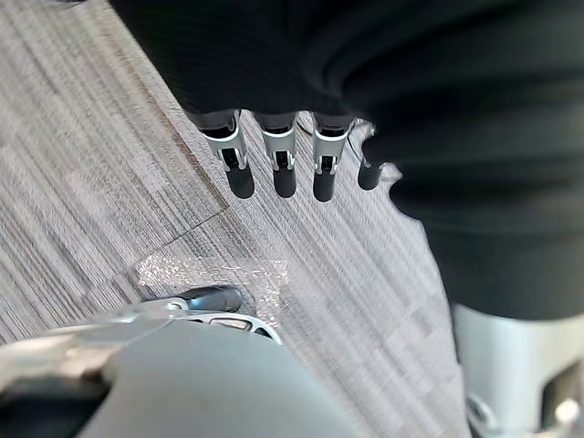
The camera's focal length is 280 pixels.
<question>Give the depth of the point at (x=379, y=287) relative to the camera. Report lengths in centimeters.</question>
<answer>Estimated at 57.9 centimeters.</answer>
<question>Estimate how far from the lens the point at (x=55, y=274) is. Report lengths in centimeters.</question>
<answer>I'd estimate 48.5 centimeters.</answer>
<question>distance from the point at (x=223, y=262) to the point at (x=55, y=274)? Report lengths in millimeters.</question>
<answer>I get 286 millimeters.</answer>
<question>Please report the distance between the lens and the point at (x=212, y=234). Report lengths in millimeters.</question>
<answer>Maybe 532 millimeters.</answer>
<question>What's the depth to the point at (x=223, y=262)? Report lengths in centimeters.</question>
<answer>53.3 centimeters, roughly.</answer>
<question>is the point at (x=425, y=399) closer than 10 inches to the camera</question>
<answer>No</answer>
